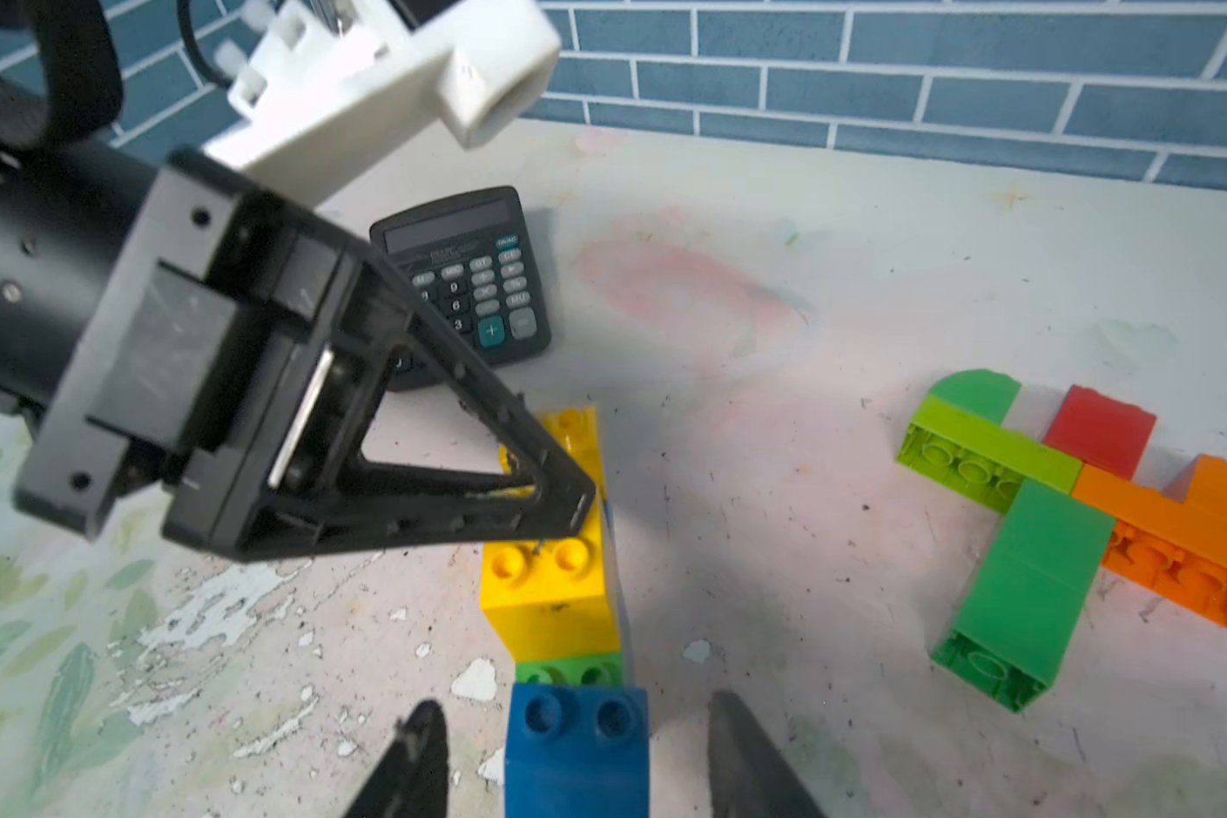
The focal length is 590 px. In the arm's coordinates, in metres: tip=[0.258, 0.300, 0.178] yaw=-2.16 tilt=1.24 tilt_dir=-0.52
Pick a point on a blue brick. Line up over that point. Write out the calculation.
Blue brick: at (575, 791)
Where the gripper would land: (604, 788)
Offset right in the picture ≈ -0.006 m
Offset up in the picture ≈ 0.001 m
Picture right, in the arm's axes = (cos(yaw), sin(yaw)) = (cos(-2.16), sin(-2.16)) = (-0.556, -0.831)
Picture up, in the arm's axes = (-sin(yaw), cos(yaw)) = (0.831, -0.556)
Move = offset right × picture right + offset up × picture up = -0.006 × (-0.556, -0.831) + 0.001 × (0.831, -0.556) = (0.004, 0.004) m
New position = tip + move = (0.258, 0.300) + (0.004, 0.004) = (0.262, 0.304) m
Distance to move = √(0.004² + 0.004²) = 0.006 m
Lined up before moving (within 0.02 m)? 0.006 < 0.02, so yes
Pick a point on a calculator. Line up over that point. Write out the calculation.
Calculator: at (468, 276)
Where the gripper would land: (604, 788)
Offset right in the picture ≈ -0.100 m
Offset up in the picture ≈ 0.322 m
Picture right, in the arm's axes = (cos(yaw), sin(yaw)) = (cos(-2.16), sin(-2.16)) = (-0.556, -0.831)
Picture up, in the arm's axes = (-sin(yaw), cos(yaw)) = (0.831, -0.556)
Move = offset right × picture right + offset up × picture up = -0.100 × (-0.556, -0.831) + 0.322 × (0.831, -0.556) = (0.323, -0.096) m
New position = tip + move = (0.258, 0.300) + (0.323, -0.096) = (0.581, 0.204) m
Distance to move = √(0.323² + (-0.096)²) = 0.337 m
Lined up before moving (within 0.02 m)? 0.337 ≥ 0.02, so no
